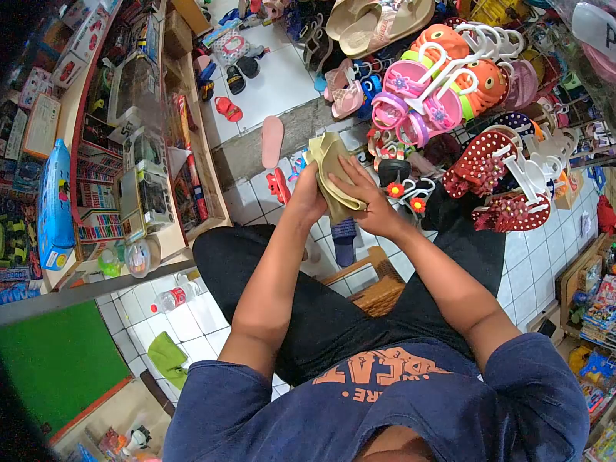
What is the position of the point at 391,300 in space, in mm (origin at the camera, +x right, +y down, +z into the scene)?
(197, 169, 529)

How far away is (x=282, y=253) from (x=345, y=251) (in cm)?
61.3

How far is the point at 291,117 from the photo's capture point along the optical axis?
0.953 metres

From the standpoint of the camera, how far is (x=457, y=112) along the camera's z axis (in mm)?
245

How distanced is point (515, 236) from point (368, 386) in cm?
120.7

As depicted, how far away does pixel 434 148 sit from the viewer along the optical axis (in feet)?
1.927

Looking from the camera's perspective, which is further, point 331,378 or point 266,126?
point 266,126

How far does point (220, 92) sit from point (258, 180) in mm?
541

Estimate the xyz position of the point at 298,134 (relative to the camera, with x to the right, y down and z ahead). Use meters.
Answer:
(-0.049, -0.424, 0.981)

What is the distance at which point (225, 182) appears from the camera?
1.039 metres

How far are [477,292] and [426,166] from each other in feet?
1.193

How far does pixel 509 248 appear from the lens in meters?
0.892

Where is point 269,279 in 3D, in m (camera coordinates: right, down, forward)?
(-0.066, 0.082, 0.392)

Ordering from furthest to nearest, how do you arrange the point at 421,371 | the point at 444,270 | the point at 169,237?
the point at 169,237, the point at 444,270, the point at 421,371

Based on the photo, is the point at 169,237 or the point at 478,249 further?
the point at 169,237

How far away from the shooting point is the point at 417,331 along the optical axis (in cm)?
38.3

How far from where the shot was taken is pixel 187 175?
2.219 feet

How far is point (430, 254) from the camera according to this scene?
14.75 inches

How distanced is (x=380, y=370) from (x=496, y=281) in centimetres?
32.5

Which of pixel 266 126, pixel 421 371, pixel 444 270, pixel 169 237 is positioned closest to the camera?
pixel 421 371

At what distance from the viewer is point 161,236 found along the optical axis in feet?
1.662

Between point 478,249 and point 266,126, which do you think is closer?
point 478,249

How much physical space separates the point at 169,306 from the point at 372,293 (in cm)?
85.8
